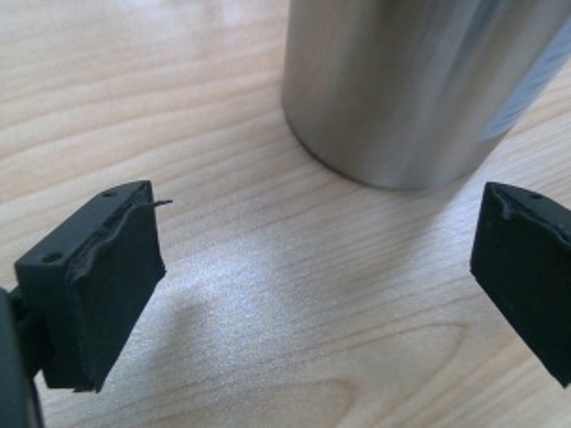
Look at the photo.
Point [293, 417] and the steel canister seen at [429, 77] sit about 3.9 inches from each other.
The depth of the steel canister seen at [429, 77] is 4.2 inches.
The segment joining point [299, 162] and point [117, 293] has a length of 3.5 inches.
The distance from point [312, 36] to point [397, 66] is 1.1 inches.
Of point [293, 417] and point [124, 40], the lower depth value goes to point [293, 417].
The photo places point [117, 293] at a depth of 3.1 inches.
